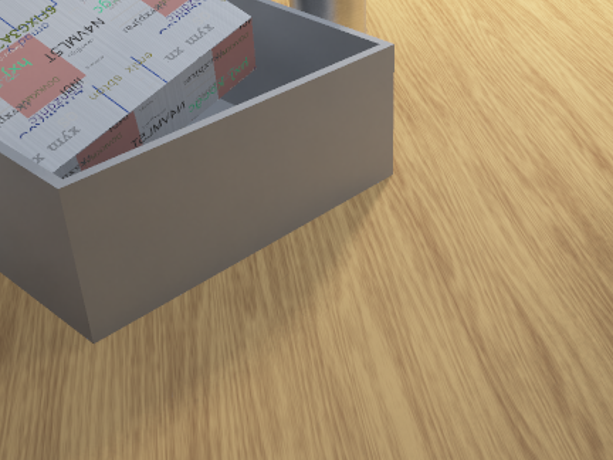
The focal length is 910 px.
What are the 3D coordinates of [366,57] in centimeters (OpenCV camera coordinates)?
(4.7, -13.3, 70.6)

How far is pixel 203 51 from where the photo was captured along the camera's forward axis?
70.7cm

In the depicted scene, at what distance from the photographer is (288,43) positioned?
0.806 m

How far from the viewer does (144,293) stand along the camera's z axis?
2.086 feet

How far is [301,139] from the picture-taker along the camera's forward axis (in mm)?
689

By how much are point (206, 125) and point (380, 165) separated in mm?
203

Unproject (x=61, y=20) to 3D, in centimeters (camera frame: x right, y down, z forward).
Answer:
(-18.7, -16.1, 72.5)

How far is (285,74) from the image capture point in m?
0.827

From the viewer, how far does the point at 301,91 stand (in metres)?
0.669

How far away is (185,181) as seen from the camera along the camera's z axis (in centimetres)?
62.3

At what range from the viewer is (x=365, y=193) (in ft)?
2.511

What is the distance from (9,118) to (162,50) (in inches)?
4.78
